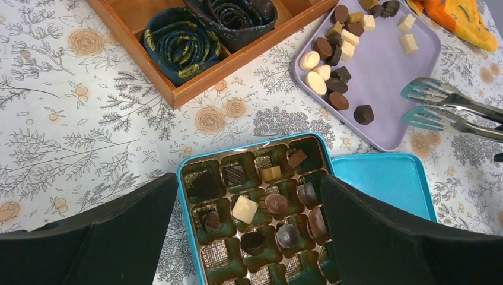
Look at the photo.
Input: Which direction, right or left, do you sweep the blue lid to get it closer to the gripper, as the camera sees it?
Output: left
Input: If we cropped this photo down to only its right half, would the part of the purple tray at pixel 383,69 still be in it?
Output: yes
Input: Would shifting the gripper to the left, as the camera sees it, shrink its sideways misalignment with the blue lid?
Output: no
